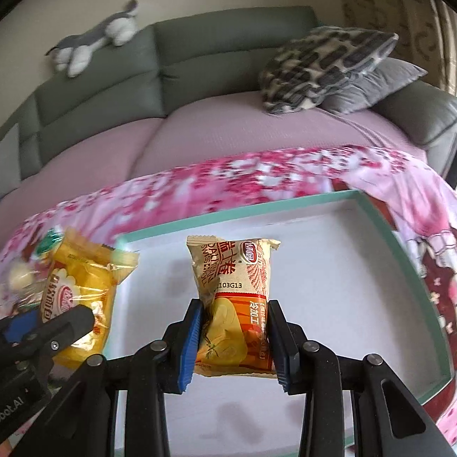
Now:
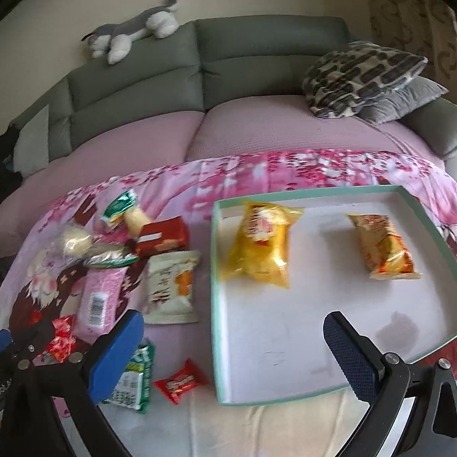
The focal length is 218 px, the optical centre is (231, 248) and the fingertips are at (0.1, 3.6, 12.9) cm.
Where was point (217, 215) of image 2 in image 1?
[120, 251]
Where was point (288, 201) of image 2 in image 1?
[203, 227]
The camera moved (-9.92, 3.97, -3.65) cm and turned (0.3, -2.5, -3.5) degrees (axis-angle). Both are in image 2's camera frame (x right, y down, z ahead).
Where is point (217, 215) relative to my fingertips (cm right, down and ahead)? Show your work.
In image 1: (120, 251)
Lens distortion: too large to triangulate
Depth by eye: about 26.5 cm
Right of the camera = (x - centre x) * depth / focal length = (217 - 231) * 26.5 / 218 = -1.7 cm
Down from the camera = (y - centre y) * depth / focal length = (215 - 248) * 26.5 / 218 = -4.0 cm
From the fingertips = (right, down, depth) - fingertips = (-1.7, -4.0, 26.5) - (0.1, 3.6, 12.9) = (-1.8, -7.6, 13.6) cm
Between the fingers? no
